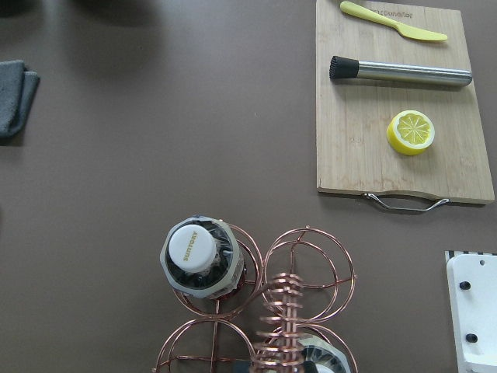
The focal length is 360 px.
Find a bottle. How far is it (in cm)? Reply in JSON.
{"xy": [200, 254], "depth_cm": 27.6}
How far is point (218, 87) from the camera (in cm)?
53.0
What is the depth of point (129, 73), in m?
0.53
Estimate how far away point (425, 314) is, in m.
0.44
